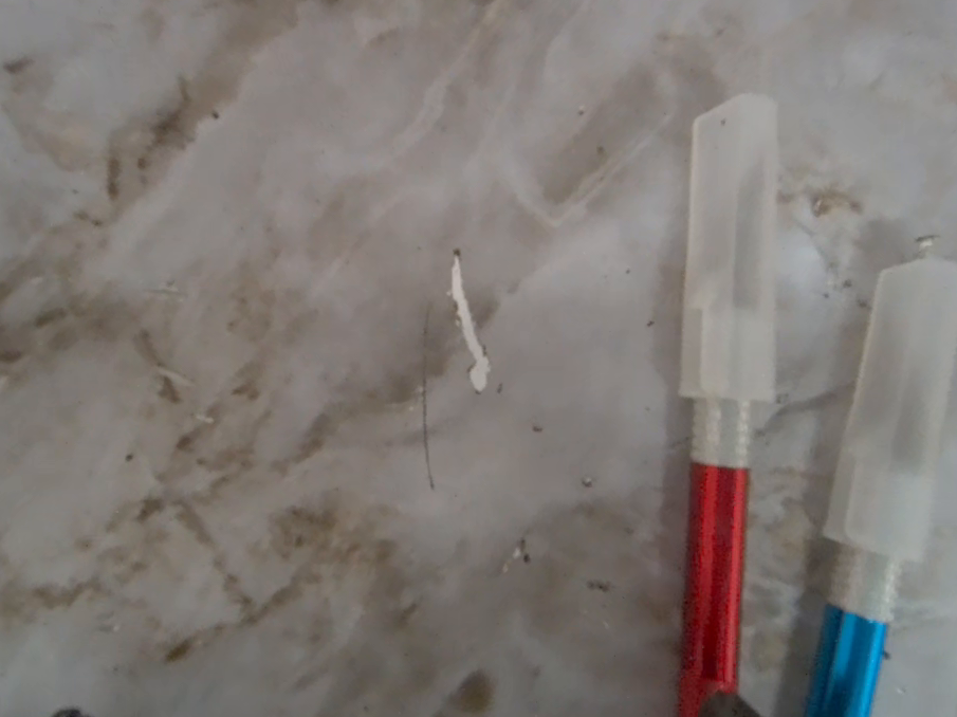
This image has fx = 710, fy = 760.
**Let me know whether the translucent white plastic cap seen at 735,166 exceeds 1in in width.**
no

